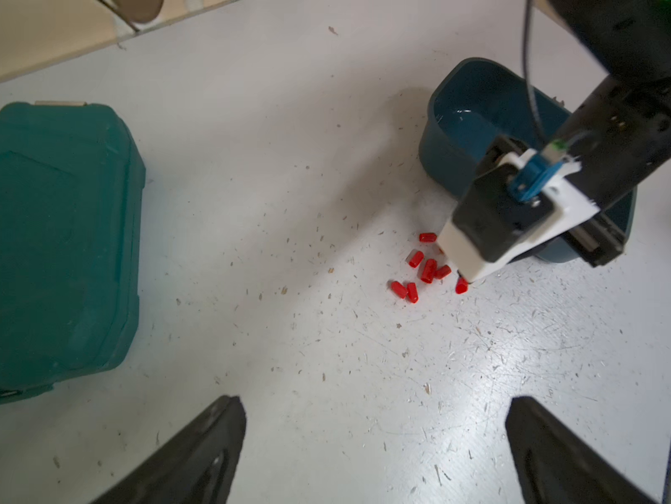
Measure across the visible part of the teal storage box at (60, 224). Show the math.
True span ~ 18.4 cm
Endpoints: (60, 105), (60, 381)
Apparent span = 381 - 105 = 276 px
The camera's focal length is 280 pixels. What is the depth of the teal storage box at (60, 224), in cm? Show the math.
Distance = focal length * true span / apparent span = 280 * 18.4 / 276 = 18.7 cm
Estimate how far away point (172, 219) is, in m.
0.25
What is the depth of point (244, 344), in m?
0.23
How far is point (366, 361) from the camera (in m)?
0.24
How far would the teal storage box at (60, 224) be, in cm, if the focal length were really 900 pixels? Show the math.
Distance = focal length * true span / apparent span = 900 * 18.4 / 276 = 60.0 cm
